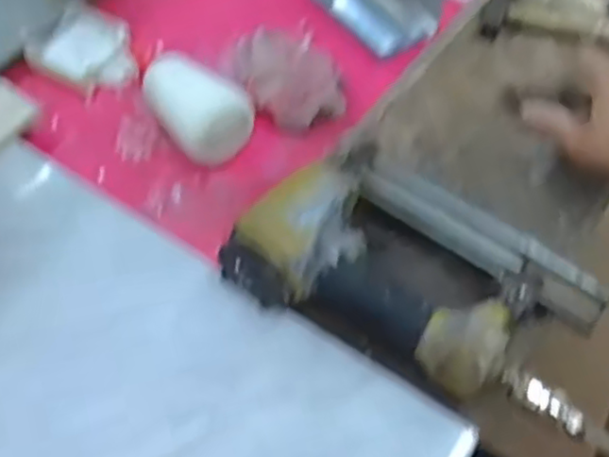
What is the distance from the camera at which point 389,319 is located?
0.459 meters

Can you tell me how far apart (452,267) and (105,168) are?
0.298m

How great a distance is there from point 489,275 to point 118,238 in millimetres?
270

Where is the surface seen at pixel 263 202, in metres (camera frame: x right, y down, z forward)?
(-0.028, -0.018, 0.467)

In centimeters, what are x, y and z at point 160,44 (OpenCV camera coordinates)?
(-13.8, -17.6, 64.0)

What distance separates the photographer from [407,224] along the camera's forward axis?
0.506m

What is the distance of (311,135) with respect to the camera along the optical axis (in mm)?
575

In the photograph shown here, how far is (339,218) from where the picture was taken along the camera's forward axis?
47.7cm

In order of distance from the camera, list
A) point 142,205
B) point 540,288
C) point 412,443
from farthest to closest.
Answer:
point 142,205 > point 540,288 > point 412,443

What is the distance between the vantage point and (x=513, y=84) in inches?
24.26

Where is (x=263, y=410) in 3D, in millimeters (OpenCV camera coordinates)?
(-27, 120, 445)

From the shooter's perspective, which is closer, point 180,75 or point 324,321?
point 324,321

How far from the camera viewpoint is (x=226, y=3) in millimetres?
677

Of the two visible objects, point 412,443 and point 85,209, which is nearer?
point 412,443

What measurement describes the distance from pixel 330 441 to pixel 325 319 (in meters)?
0.083

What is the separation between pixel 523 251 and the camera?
0.493 m

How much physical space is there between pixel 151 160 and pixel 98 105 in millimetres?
86

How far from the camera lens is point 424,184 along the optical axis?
1.707 feet

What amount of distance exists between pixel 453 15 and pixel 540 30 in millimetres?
82

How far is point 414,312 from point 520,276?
3.23 inches

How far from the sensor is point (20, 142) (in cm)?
56.6

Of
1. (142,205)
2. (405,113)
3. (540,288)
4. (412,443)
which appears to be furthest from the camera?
(405,113)
